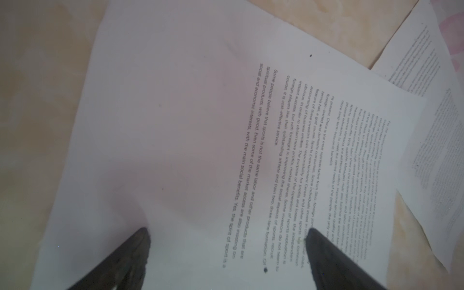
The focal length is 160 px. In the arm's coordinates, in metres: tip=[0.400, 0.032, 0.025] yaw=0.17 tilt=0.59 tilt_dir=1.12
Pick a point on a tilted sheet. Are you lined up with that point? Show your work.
Tilted sheet: pixel (200, 113)
Spot straight below the gripper: (213, 221)
Error right in the picture ≈ -0.009 m
Error up in the picture ≈ 0.071 m
Picture right, in the arm's axes = (cos(yaw), sin(yaw)) = (cos(0.17), sin(0.17)) = (0.986, 0.169)
Picture up, in the arm's axes = (-sin(yaw), cos(yaw)) = (-0.169, 0.986)
Move = error right × picture right + error up × picture up = -0.009 × (0.986, 0.169) + 0.071 × (-0.169, 0.986) = (-0.021, 0.068) m
Target = tip + move = (0.400, 0.032) + (-0.021, 0.068) = (0.379, 0.100) m
Distance to move = √((-0.021)² + 0.068²) = 0.071 m
Lined up (within 0.02 m)? 0.071 ≥ 0.02, so no
